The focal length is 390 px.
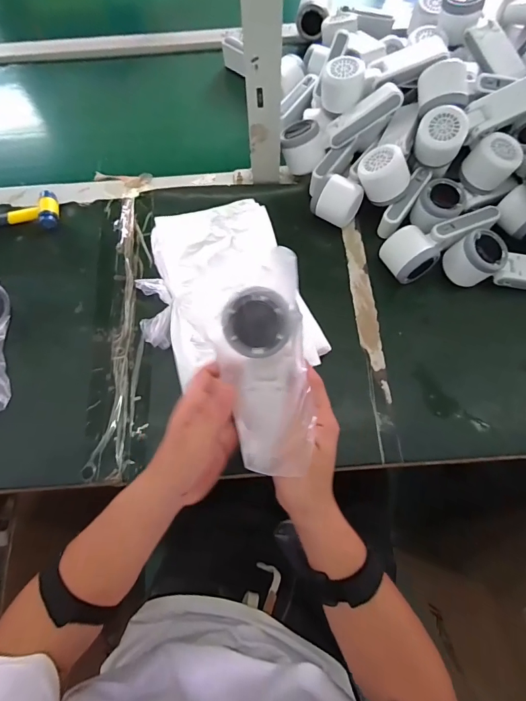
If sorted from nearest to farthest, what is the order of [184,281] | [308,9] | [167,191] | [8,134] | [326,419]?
[326,419] → [184,281] → [167,191] → [308,9] → [8,134]

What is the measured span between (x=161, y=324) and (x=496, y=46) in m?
0.579

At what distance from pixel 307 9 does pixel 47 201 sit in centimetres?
53.9

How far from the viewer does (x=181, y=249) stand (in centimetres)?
47.6

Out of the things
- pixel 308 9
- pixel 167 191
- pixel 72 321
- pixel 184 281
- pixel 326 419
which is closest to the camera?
pixel 326 419

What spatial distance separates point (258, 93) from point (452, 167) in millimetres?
297

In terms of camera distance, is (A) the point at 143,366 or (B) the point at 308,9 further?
(B) the point at 308,9

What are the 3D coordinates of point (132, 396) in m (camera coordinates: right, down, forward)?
(-0.160, 0.057, 0.474)

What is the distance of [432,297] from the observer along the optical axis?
0.526m

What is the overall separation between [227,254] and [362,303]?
188mm

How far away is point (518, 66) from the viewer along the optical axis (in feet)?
1.670

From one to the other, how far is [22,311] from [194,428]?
35.8cm

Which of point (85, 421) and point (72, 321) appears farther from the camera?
point (72, 321)

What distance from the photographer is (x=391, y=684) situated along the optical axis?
13.19 inches

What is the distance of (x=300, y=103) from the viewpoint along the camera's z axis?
23.45 inches

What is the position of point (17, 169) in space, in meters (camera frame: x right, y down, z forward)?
(-1.113, -0.821, 1.751)

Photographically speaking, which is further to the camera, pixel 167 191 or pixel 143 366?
pixel 167 191

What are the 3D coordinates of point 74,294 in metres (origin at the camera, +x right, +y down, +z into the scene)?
(-0.259, -0.077, 0.530)

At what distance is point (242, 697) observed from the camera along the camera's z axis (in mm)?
386

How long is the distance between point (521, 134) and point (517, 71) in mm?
86

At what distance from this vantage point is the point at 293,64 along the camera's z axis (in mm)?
599

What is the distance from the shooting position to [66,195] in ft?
1.917

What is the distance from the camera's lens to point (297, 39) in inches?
27.33
